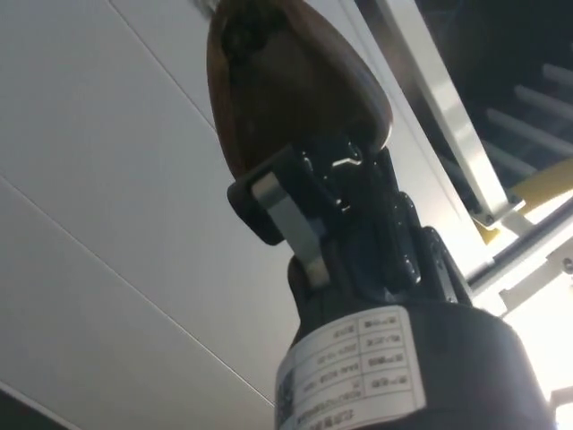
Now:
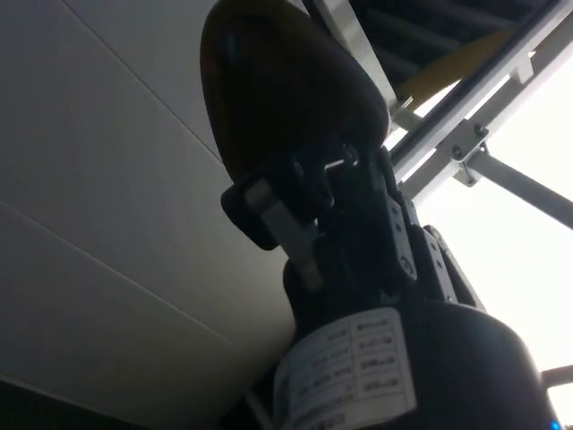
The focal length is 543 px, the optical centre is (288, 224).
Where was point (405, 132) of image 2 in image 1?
[515, 236]
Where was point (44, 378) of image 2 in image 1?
out of view
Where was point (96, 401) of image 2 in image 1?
out of view
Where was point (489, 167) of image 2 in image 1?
out of view
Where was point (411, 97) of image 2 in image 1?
[523, 200]
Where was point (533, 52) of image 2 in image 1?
out of view
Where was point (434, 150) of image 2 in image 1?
[545, 259]
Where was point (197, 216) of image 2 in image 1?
[287, 303]
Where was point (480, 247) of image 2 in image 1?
out of view
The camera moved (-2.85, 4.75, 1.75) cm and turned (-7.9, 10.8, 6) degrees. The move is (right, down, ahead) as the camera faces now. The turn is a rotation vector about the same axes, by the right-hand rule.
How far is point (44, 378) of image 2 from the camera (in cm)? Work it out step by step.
Same point in image 1: out of view, so can't triangulate
Depth ≈ 150.0 cm
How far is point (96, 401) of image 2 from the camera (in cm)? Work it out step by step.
Same point in image 1: out of view, so can't triangulate
Depth ≈ 166.0 cm
